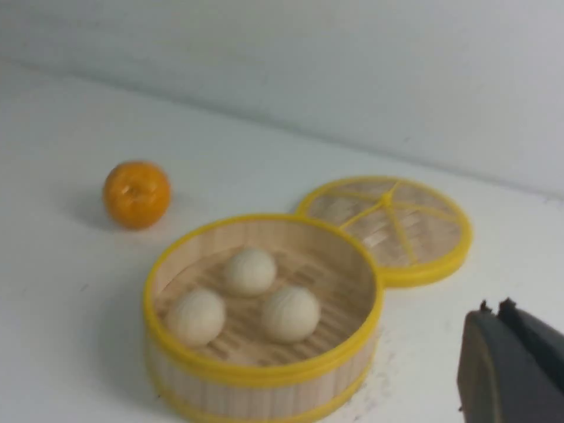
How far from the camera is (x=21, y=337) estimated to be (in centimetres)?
52.5

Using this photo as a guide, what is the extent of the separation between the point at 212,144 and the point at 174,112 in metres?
0.17

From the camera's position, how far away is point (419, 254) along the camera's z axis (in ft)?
1.97

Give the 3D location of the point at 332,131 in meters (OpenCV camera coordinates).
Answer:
(0.084, -0.133, 0.884)

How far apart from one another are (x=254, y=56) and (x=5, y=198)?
1.448ft

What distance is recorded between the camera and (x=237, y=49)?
2.967 ft

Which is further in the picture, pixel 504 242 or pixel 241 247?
pixel 504 242

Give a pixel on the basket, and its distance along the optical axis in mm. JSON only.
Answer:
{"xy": [251, 373], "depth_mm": 392}

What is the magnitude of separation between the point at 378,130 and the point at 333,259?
34.0 centimetres

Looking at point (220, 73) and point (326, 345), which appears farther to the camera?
point (220, 73)

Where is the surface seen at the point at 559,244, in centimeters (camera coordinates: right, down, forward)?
(34.1, 4.1, 65.7)

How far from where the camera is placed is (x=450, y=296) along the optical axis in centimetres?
57.4

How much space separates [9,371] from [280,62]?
602 millimetres

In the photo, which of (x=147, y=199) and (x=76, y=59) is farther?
(x=76, y=59)

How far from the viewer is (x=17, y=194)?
30.42 inches

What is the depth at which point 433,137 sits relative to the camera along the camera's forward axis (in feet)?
2.63

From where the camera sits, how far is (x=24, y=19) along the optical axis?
1.13 metres

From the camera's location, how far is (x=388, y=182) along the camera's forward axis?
2.347 ft
